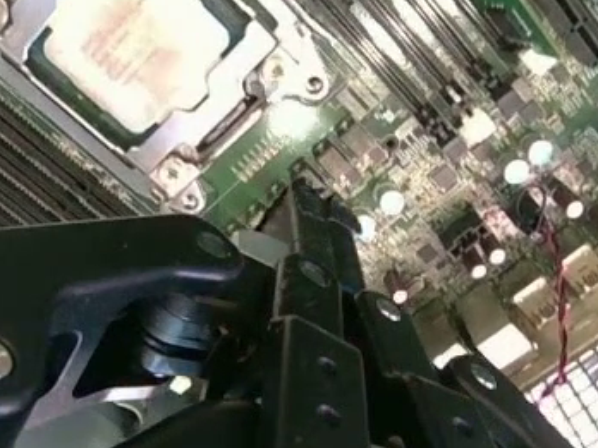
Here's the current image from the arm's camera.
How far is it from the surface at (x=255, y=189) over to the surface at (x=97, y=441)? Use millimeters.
97 mm
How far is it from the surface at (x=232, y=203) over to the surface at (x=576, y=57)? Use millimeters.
117 mm
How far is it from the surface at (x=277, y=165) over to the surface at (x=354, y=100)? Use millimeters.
32 mm
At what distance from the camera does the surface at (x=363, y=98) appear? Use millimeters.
217 mm, roughly.
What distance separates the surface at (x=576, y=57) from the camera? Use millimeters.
216 mm.
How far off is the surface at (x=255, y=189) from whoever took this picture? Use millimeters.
That's 228 mm.
